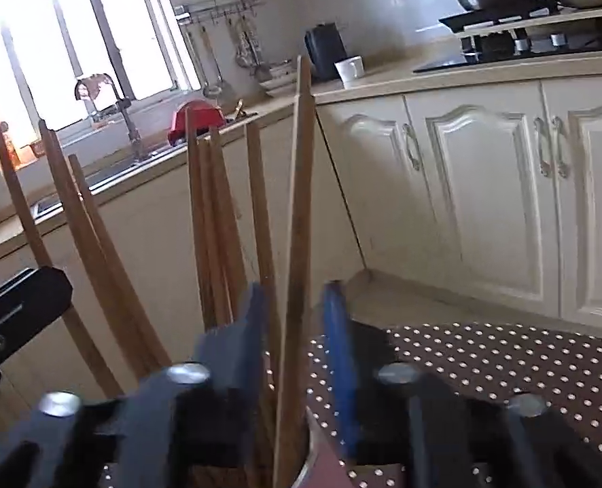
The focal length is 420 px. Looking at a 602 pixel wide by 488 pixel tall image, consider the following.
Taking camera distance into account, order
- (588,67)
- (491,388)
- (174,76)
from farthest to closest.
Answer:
(174,76) > (588,67) > (491,388)

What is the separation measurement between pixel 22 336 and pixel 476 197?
1115mm

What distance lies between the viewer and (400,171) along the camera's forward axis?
124.7cm

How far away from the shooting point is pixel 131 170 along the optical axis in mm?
1150

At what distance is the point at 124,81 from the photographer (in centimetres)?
159.1

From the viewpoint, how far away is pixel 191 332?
1.28 meters

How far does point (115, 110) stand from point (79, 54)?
0.37 m

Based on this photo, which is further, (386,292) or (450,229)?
(386,292)

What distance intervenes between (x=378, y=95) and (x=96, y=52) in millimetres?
1242

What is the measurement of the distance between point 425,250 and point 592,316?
23.64 inches

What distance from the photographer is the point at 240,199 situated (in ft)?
4.24

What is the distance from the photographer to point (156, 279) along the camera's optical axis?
1179mm

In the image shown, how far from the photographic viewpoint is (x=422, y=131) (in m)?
1.09

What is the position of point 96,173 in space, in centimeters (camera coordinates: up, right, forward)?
(25.3, -78.2, 145.6)

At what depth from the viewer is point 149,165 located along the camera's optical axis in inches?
43.81

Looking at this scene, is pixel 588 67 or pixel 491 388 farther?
pixel 588 67

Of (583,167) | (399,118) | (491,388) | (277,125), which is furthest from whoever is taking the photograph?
(277,125)

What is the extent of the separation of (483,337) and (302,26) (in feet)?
6.51

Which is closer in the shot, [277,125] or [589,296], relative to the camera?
[589,296]

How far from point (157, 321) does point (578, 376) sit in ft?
3.83

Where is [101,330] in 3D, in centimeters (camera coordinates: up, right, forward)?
(-26.7, -57.3, 110.6)

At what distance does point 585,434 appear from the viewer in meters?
0.18

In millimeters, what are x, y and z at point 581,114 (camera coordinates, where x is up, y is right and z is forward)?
(250, 590, 704)
